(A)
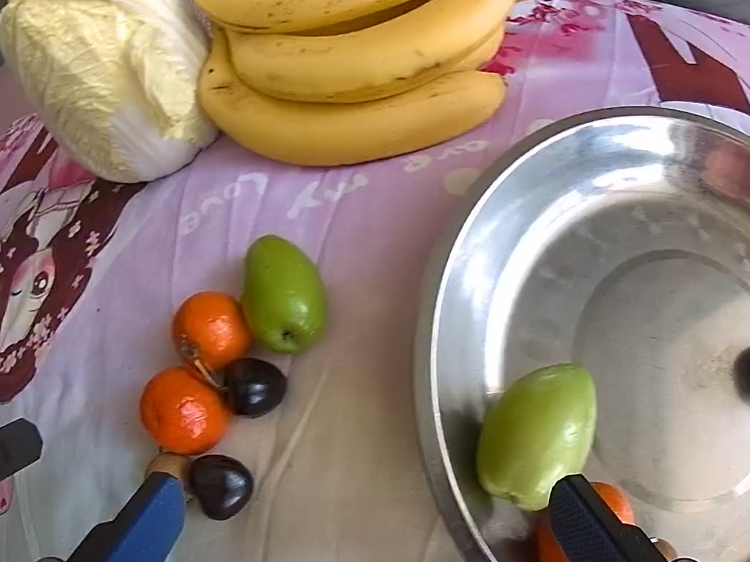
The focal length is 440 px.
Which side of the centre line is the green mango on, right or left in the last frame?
right

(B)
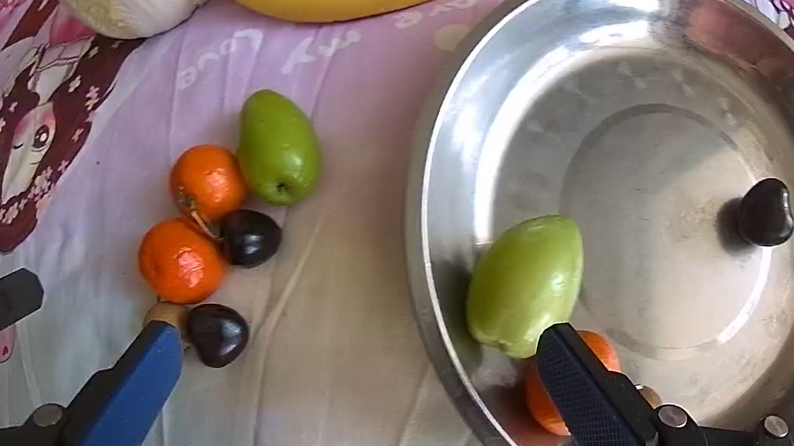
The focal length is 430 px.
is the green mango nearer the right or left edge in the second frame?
right

